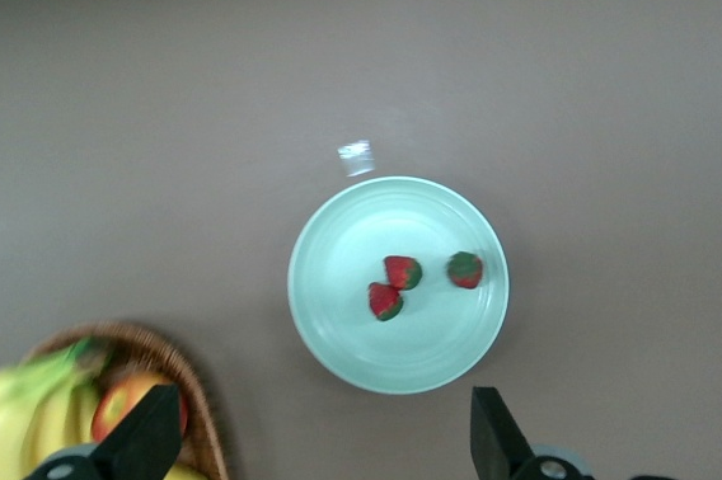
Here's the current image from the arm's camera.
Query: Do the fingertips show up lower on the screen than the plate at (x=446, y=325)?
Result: Yes.
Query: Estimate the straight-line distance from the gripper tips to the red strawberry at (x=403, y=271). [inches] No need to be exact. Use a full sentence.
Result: Right now, the red strawberry at (x=403, y=271) is 11 inches from the gripper tips.
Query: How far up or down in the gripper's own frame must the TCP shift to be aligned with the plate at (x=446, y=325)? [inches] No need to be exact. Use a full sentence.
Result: The up/down offset of the plate at (x=446, y=325) from the tool axis, in gripper coordinates, is 3 inches down.
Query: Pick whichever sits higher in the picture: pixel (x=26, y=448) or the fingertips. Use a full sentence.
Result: In the picture, the fingertips appear higher than pixel (x=26, y=448).
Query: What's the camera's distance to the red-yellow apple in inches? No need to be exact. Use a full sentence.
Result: Measured from the camera, the red-yellow apple is 17 inches away.
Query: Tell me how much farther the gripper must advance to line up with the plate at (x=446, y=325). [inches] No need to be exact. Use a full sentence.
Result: Projected onto the approach axis, the distance from the fingertips to the plate at (x=446, y=325) comes to 11 inches.
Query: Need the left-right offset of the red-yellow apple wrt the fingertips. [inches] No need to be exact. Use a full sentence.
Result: The lateral shift required before the jaws line up with the red-yellow apple is 8 inches left.
